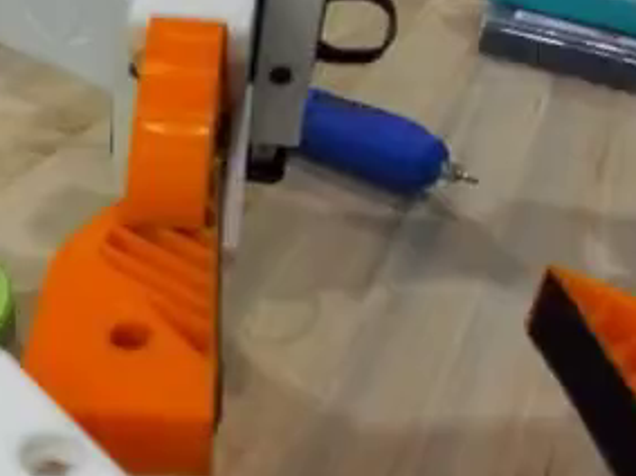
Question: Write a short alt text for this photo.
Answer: Orange gripper parts reach over a wooden surface with a blue object with a metal tip lying on it.

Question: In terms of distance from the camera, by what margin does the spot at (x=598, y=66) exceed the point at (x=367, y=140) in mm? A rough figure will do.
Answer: Approximately 242mm

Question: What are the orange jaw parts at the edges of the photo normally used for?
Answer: Gripping and picking up objects

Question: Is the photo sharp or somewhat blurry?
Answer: Somewhat blurry

